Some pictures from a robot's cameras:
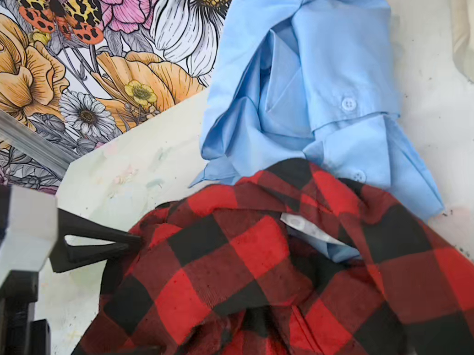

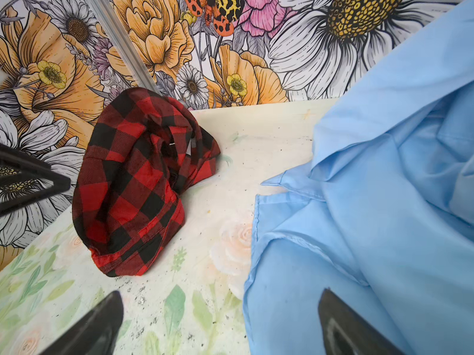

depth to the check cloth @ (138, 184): 33.4 cm
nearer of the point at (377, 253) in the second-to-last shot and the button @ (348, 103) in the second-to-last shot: the point at (377, 253) in the second-to-last shot
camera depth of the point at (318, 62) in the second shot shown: 42.1 cm
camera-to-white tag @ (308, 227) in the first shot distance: 23.6 cm
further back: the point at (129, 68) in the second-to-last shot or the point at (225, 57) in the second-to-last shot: the point at (129, 68) in the second-to-last shot
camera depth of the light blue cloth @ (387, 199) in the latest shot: 16.6 cm
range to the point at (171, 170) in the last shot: 36.7 cm
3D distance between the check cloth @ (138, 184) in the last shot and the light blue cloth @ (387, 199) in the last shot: 33.4 cm
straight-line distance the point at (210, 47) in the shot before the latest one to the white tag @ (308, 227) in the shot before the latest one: 45.6 cm
